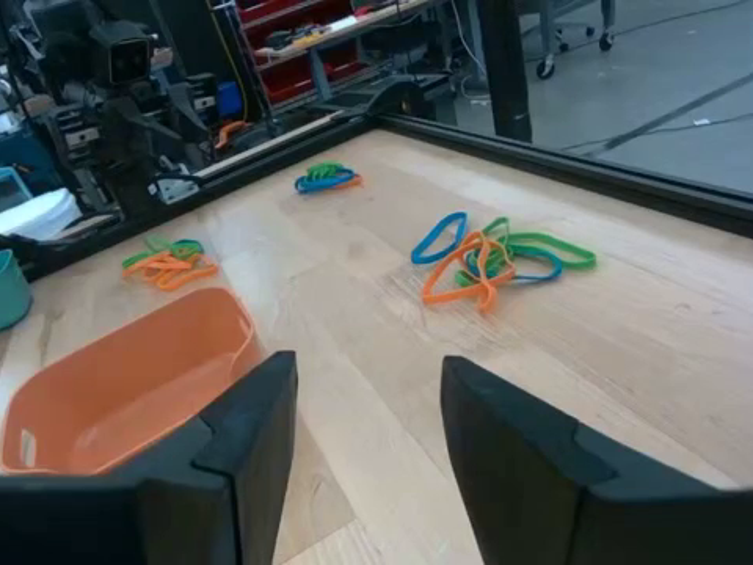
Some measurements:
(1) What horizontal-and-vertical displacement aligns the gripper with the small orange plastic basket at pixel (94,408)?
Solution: 6.9 inches left and 6.0 inches down.
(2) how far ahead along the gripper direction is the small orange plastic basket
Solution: About 8.2 inches.
